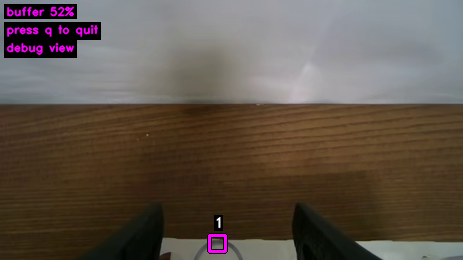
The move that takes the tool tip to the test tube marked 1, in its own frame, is 0.011 m to the left, 0.092 m down and 0.058 m forward.
